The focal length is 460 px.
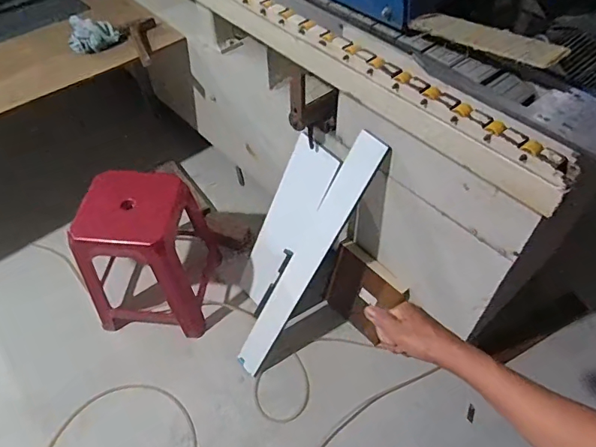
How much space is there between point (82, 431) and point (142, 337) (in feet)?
0.967

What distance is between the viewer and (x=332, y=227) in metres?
1.240

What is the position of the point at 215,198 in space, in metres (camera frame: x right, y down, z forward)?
(-0.327, -0.099, 1.830)

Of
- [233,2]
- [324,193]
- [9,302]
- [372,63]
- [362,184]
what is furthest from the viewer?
[9,302]

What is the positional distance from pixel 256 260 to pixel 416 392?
613mm

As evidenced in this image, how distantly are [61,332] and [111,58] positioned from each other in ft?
2.781

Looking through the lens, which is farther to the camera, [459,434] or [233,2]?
[459,434]

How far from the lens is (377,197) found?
1172mm

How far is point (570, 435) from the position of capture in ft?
1.373

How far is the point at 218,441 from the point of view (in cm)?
127.2

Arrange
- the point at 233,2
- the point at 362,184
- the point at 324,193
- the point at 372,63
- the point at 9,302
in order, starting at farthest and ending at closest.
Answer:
the point at 9,302, the point at 324,193, the point at 362,184, the point at 233,2, the point at 372,63

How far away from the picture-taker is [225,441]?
4.179ft

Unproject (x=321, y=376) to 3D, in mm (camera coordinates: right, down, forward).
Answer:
(69, 445, 1353)

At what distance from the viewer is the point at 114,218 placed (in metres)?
1.228

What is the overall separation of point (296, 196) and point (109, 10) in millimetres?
911

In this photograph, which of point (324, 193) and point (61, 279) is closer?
point (324, 193)

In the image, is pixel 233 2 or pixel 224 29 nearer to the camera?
pixel 233 2

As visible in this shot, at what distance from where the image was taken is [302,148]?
126.3 centimetres

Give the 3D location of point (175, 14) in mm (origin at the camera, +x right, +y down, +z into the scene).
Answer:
(-370, -630, 1398)

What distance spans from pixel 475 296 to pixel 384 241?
0.897ft

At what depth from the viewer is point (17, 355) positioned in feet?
4.550

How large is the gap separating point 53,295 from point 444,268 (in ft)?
3.873

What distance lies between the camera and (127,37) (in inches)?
55.98
